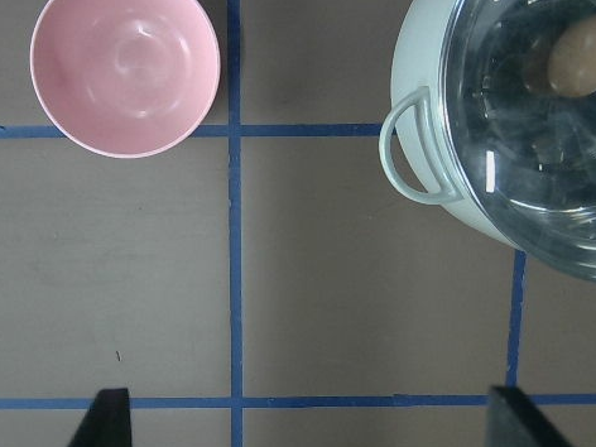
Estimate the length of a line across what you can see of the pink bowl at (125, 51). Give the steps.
Real size ~ 13.4 cm
Opposite edges: (30, 61), (219, 61)
Size in the image = 219 - 30 = 189 px
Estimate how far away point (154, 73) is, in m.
0.460
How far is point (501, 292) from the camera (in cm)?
49.7
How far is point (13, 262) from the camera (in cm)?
49.6
